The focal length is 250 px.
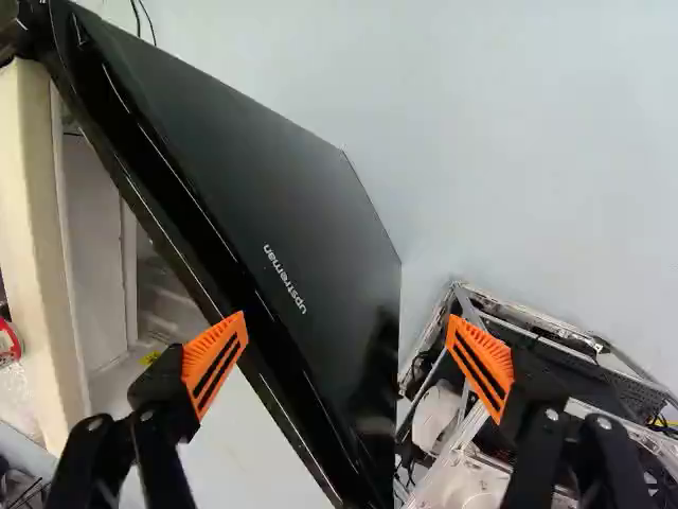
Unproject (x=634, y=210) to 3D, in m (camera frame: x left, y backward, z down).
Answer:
(-0.848, -0.732, -0.163)

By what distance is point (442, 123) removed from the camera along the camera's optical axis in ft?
2.606

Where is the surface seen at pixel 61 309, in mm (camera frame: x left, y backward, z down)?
(268, -229, 41)

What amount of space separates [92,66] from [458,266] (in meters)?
0.920

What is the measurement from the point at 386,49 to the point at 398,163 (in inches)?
13.35

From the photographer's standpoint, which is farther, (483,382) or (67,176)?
(67,176)

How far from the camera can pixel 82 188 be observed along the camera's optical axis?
0.239m

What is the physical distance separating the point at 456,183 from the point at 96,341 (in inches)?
36.32

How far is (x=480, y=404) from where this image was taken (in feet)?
1.509

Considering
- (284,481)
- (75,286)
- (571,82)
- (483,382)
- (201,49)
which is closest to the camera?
(483,382)

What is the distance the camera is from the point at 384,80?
79.9 cm

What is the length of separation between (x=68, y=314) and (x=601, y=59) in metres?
1.220

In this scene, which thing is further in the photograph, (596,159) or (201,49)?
(201,49)

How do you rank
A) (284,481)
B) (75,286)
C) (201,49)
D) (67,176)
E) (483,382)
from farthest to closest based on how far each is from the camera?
(284,481) > (201,49) > (75,286) > (67,176) > (483,382)

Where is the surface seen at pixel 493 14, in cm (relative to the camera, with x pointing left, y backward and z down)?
(-40.6, -69.4, -70.8)

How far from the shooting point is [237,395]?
1.271 metres

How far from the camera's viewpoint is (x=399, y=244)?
91.9 centimetres

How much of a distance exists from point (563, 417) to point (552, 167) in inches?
35.81

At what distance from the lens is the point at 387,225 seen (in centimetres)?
91.5

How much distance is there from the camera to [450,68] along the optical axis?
2.469ft

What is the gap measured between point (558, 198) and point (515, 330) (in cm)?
46.2

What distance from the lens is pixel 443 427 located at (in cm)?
59.1

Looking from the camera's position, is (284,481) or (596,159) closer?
(596,159)
